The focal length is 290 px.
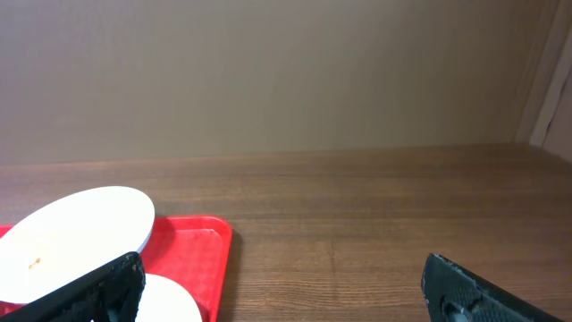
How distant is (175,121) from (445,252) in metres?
0.523

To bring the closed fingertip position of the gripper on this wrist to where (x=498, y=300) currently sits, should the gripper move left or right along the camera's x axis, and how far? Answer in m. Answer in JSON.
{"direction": "right", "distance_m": 0.048}

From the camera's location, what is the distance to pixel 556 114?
581mm

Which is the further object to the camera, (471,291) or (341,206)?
(341,206)

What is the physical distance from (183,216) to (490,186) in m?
0.491

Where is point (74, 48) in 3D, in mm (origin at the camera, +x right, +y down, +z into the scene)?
(-384, -204, 528)

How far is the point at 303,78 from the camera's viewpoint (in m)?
0.565

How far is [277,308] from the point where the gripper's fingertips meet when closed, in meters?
0.224

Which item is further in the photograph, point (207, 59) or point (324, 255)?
point (207, 59)

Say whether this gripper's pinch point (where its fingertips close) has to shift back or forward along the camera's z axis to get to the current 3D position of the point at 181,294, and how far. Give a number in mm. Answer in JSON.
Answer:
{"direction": "forward", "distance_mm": 185}

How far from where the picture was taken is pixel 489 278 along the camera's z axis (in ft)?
1.019

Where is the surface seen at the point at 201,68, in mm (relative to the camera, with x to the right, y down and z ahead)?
(-156, -174, 551)

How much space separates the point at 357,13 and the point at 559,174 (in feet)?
1.489

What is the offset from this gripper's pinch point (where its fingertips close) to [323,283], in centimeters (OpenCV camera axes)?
(4.4, 10.0, 21.9)

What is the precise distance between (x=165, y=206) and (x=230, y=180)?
0.393 feet

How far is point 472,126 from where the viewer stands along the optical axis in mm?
621

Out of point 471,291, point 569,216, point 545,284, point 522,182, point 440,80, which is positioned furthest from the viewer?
point 440,80

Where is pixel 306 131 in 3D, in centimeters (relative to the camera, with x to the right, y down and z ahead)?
(4.8, -5.9, 61.8)

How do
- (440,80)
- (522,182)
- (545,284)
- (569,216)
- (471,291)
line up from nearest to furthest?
(471,291), (545,284), (569,216), (522,182), (440,80)

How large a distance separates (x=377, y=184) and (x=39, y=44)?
657 mm

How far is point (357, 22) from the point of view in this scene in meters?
0.523

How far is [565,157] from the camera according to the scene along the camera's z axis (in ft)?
1.835

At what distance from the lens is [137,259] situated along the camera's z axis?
0.300ft

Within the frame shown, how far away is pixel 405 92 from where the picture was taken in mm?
583

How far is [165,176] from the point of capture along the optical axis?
21.71 inches

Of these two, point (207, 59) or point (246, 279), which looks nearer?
point (246, 279)

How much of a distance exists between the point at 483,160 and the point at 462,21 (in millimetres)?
265
